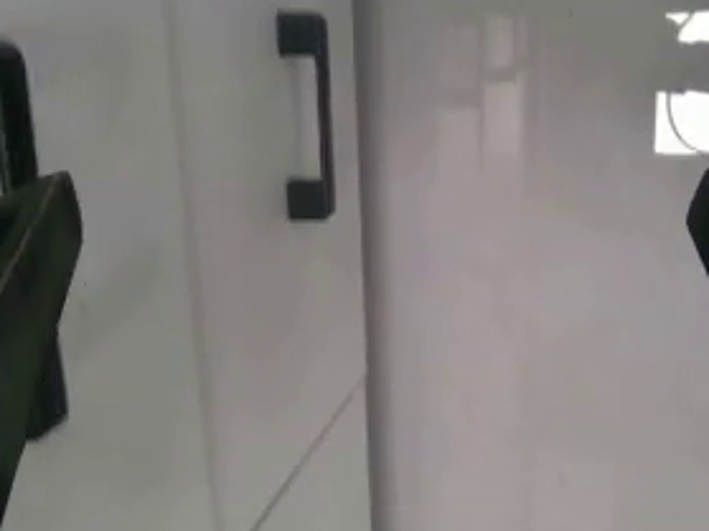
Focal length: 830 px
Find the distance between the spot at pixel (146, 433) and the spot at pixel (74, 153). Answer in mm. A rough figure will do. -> 102 mm
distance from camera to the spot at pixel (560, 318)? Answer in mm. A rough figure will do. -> 600 mm
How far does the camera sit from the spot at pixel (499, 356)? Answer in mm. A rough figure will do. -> 622 mm
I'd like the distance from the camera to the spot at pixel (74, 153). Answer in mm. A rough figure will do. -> 244 mm
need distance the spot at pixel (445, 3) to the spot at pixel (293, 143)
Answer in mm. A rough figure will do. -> 237 mm
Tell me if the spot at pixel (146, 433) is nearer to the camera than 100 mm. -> nope
